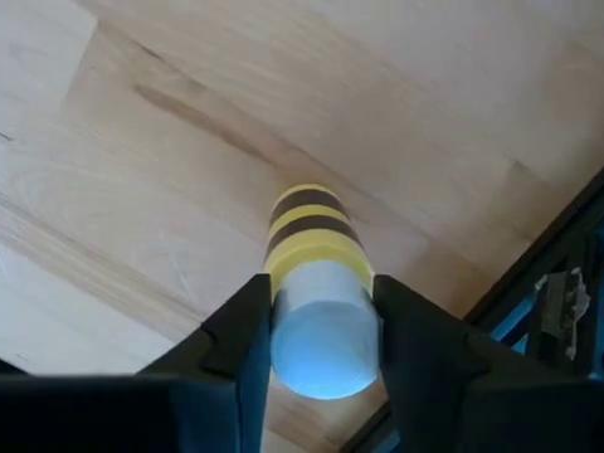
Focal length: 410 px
| front-most of the point at (x=326, y=93), the yellow-and-black striped bottle at pixel (x=318, y=257) | the yellow-and-black striped bottle at pixel (x=318, y=257) |
| deeper object, the point at (x=232, y=322) vs the point at (x=412, y=180) | the point at (x=412, y=180) |
| the point at (x=91, y=157) distance from viewpoint | 7.0 in |
| foreground pick, the point at (x=33, y=212) vs the point at (x=496, y=57) | the point at (x=496, y=57) |
